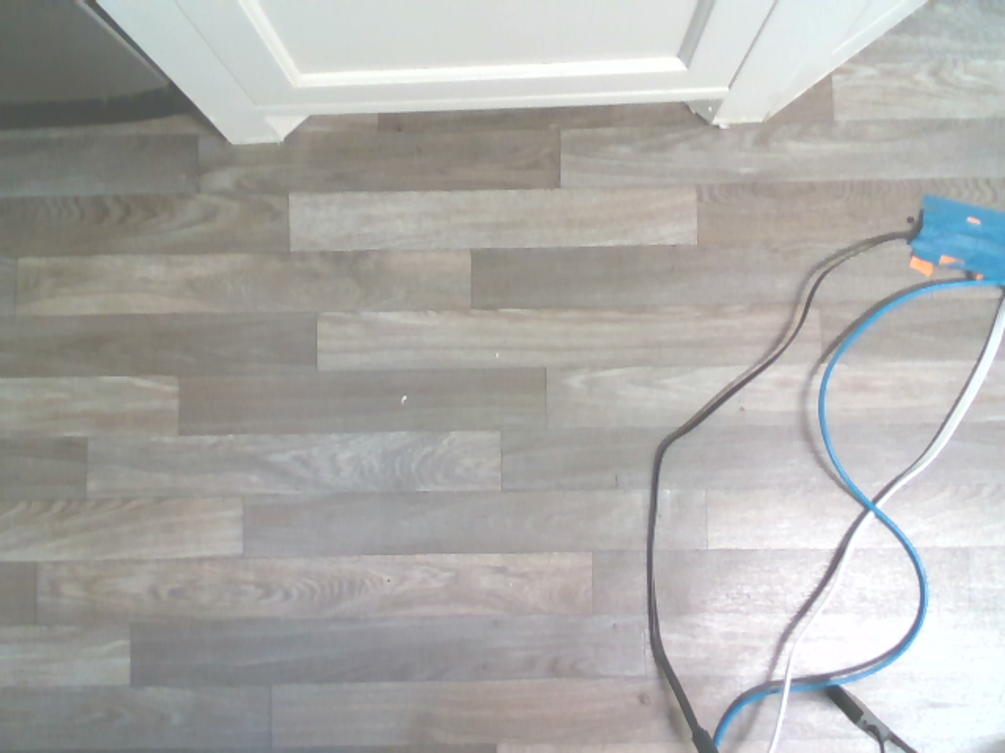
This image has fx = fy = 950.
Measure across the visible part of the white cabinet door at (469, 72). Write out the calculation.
Physical size ≈ 65.5 cm
Endpoints: (164, 72), (829, 72)
Size in pixels = 829 − 164 = 665 px
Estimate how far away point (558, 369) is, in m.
1.020
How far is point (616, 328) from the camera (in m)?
1.022
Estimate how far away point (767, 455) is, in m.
1.011
